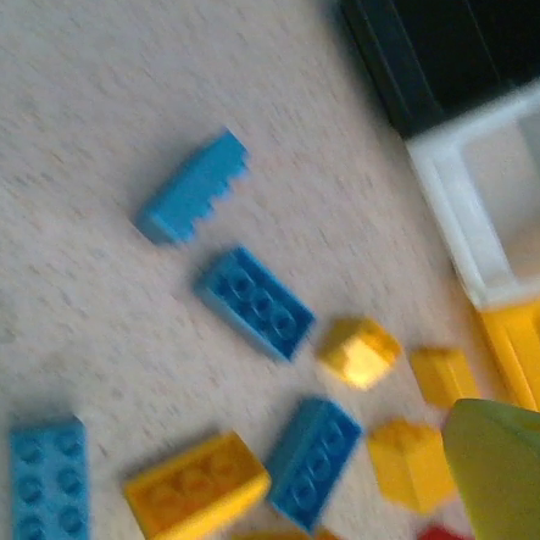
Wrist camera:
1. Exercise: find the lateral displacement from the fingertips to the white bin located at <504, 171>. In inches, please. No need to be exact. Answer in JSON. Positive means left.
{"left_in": -9}
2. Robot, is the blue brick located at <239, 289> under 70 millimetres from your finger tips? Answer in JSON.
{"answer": false}
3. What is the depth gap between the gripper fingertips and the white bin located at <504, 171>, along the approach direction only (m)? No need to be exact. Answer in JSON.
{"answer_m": 0.31}
